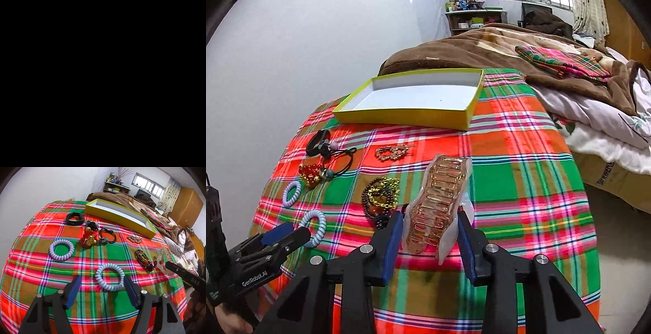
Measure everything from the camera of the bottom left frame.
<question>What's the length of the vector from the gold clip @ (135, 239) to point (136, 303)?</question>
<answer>Around 203 mm.</answer>
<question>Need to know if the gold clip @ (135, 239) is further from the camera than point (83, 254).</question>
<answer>yes</answer>
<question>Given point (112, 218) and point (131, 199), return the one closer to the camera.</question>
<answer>The nearer one is point (112, 218).</answer>
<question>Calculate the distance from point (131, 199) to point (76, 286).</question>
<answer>About 1200 mm apart.</answer>
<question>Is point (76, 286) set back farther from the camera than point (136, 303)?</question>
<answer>yes</answer>
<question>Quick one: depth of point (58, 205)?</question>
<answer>It's roughly 267 mm from the lens.</answer>
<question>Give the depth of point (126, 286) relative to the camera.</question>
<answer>Looks like 97 mm.</answer>
